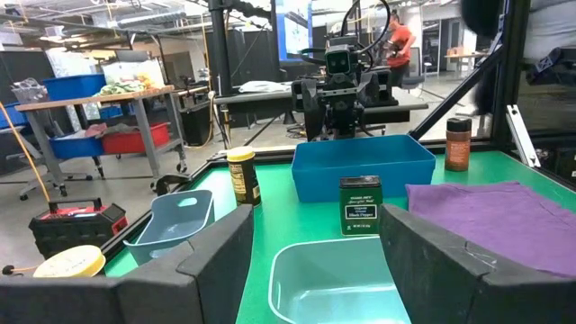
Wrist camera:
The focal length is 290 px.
- Check whether the distance from the camera to the spot at (x=190, y=87) is below 8 ft. Return JSON.
- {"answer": false}
- Estimate how far from the lens the spot at (x=193, y=17) is. (Unit: feet) Return JSON.
- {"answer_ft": 15.6}
- the spot at (x=45, y=19) vs the spot at (x=157, y=126), which is further away
Return JSON.
- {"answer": "spot at (x=45, y=19)"}
